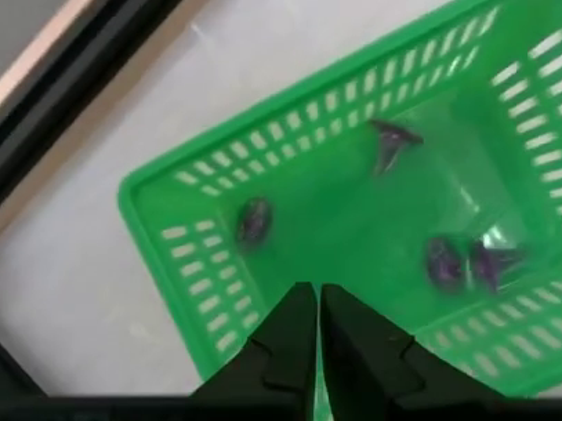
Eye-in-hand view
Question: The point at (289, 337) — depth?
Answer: Depth: 7.5 cm.

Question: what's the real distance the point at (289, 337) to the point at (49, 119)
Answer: Roughly 16.9 cm in a straight line.

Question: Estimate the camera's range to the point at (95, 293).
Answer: Looks like 20.4 cm.

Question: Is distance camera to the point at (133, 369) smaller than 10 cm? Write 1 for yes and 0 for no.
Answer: 0

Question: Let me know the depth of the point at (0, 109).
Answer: About 19.2 cm.

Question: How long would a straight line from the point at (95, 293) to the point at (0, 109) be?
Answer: It's about 9.0 cm.

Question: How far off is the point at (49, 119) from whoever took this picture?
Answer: Roughly 19.4 cm from the viewpoint.

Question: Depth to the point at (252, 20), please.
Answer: The depth is 19.6 cm.

